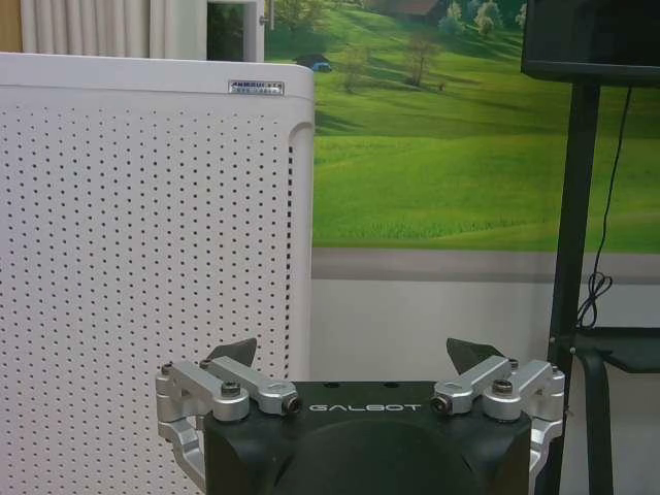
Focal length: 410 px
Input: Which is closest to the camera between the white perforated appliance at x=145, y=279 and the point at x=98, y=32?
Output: the white perforated appliance at x=145, y=279
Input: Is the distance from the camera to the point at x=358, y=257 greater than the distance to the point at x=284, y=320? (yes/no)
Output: yes
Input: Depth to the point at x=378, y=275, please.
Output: 1072mm
